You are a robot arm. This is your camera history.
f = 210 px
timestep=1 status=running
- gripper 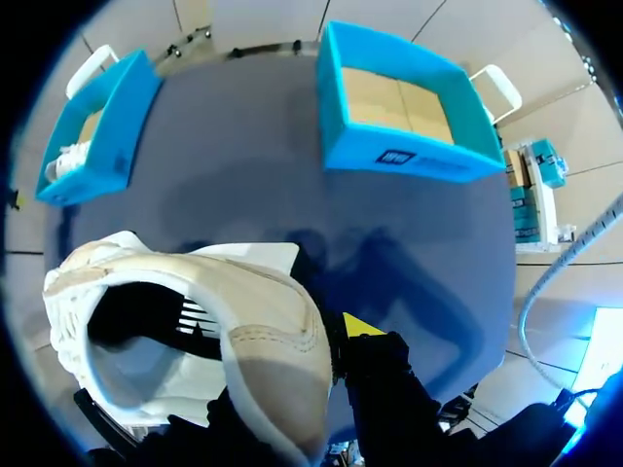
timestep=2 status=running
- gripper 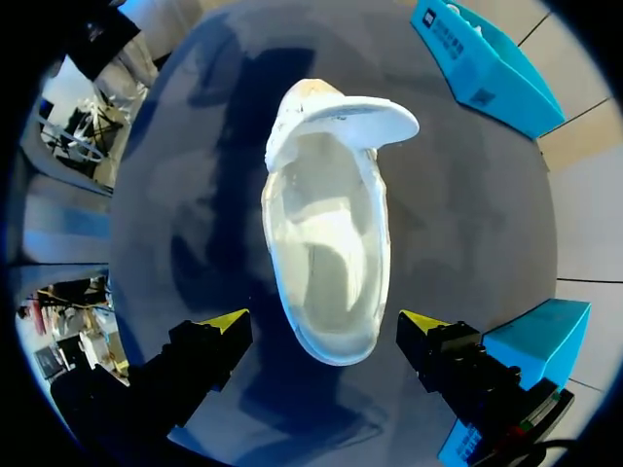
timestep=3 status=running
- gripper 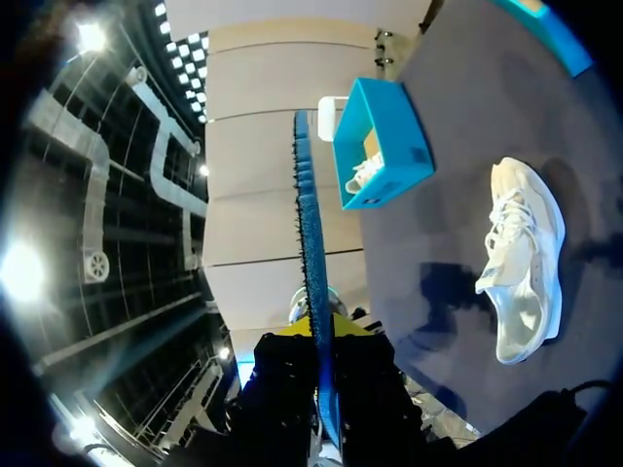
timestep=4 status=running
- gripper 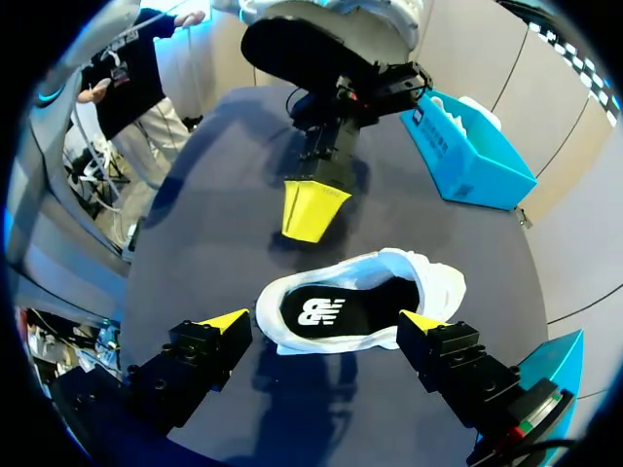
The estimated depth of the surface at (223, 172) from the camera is 14.8 inches.
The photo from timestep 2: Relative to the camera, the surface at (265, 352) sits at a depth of 8.5 inches.
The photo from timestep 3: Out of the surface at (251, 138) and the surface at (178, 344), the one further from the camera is the surface at (178, 344).
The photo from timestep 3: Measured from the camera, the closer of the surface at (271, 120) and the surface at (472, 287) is the surface at (472, 287).
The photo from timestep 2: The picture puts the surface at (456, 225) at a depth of 9.4 inches.
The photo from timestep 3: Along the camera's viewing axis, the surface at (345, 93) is 67.2 inches out.
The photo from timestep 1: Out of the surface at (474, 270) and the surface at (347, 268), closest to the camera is the surface at (347, 268).
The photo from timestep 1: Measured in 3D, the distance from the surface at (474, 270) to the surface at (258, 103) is 24.7 inches.
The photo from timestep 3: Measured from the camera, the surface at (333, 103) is 60.3 inches away.
